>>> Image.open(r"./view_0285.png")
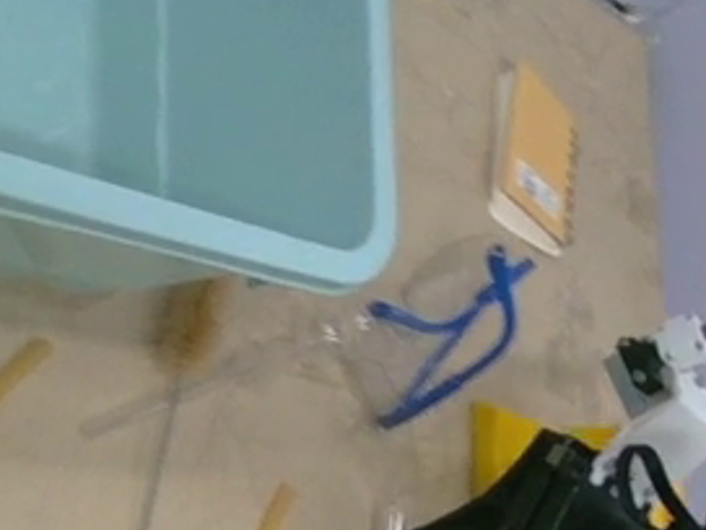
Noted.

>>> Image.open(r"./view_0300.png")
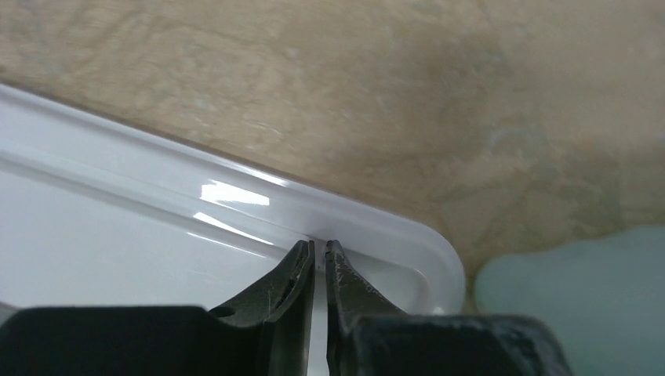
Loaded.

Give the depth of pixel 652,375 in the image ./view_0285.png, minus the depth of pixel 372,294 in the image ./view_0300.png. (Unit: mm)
427mm
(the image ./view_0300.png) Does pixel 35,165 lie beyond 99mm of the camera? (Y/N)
Y
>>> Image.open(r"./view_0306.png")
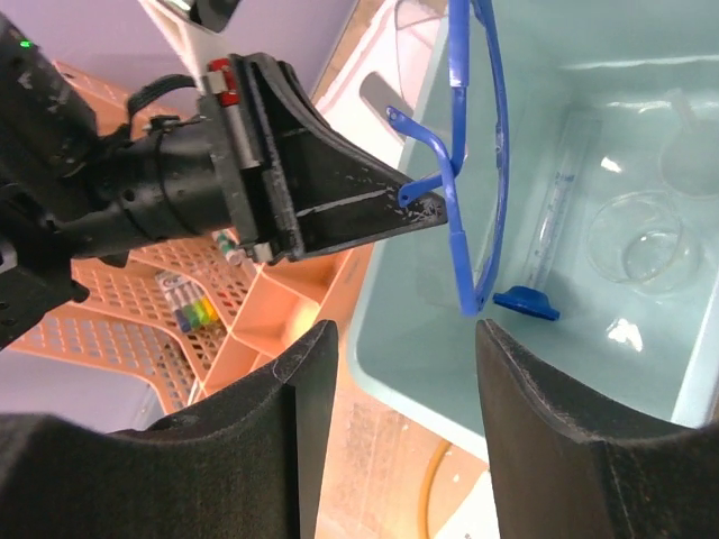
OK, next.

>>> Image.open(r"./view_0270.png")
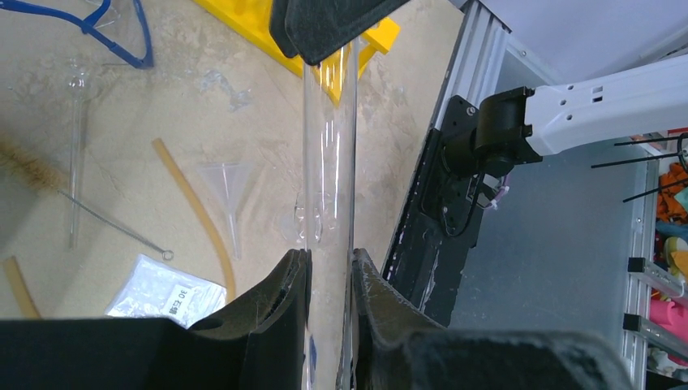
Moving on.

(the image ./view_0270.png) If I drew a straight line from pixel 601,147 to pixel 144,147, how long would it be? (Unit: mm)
796mm
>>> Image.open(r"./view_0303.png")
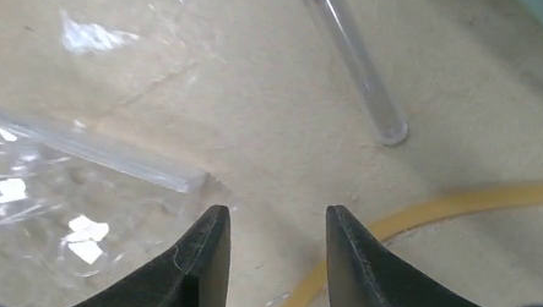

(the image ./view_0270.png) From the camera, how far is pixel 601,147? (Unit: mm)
696mm
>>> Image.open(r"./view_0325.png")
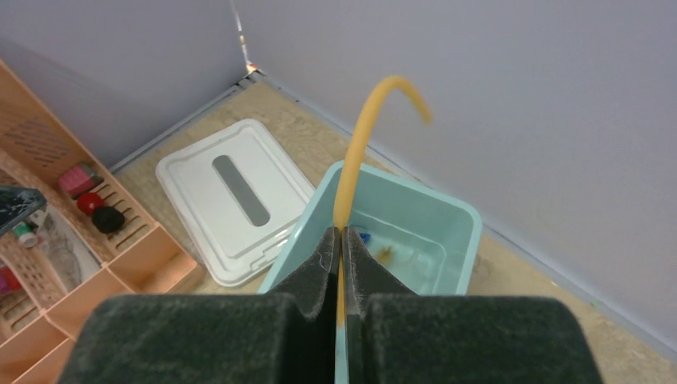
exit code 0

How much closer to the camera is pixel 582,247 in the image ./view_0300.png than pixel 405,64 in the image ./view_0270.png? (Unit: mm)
349mm
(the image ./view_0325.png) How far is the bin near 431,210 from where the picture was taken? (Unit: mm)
475mm
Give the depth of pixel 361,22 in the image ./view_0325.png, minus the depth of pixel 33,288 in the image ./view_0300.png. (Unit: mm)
344mm
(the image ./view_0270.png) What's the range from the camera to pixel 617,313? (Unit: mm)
640mm
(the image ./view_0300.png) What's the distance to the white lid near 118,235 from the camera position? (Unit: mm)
159mm
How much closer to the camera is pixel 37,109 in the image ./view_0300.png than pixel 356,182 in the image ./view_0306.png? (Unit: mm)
99mm
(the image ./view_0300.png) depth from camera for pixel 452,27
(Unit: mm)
158mm
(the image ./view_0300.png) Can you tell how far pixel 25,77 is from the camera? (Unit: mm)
153mm
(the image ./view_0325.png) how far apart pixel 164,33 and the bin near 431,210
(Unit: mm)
556mm
